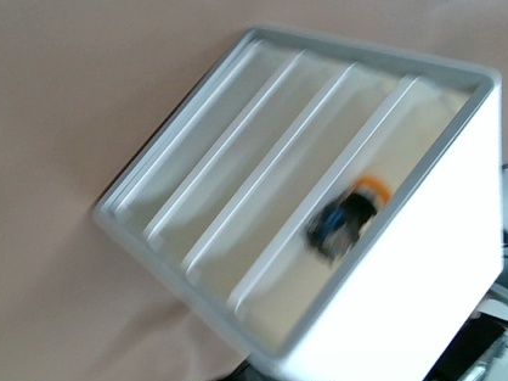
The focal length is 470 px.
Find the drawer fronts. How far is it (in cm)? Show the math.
Location: (276, 183)
Endpoints: (180, 293), (385, 51)
Apparent size = √((385 − 180)² + (293 − 51)²) = 317 px
Actual size ≈ 28.6 cm
Distance from the camera = focal length × actual size / apparent size = 470 × 28.6 / 317 = 42.4 cm
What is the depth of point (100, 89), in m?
0.47
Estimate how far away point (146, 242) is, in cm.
46.3
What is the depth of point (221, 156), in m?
0.49
